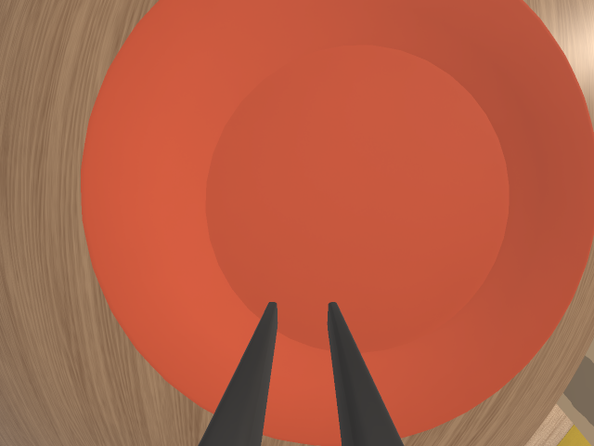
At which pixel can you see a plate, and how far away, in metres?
[341,197], 0.120 metres

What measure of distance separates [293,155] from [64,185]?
12.6 centimetres

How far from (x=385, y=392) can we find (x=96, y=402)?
0.676ft

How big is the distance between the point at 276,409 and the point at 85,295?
4.90 inches

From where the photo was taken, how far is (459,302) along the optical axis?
129 millimetres

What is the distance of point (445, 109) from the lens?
0.363ft

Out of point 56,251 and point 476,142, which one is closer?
point 476,142

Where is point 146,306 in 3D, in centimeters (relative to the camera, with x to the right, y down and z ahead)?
(-6.8, 3.7, 11.8)

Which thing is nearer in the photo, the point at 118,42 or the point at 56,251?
the point at 118,42

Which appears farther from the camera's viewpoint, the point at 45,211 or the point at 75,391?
the point at 75,391

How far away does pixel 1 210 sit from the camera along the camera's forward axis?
13.1 centimetres

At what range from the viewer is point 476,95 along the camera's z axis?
0.354 feet

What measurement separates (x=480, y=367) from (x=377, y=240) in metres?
0.093

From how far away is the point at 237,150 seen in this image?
117 mm

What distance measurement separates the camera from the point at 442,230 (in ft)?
0.400

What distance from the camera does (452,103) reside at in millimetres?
110

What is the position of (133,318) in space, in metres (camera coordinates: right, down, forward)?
(-0.074, 0.043, 0.116)

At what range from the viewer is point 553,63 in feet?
0.282
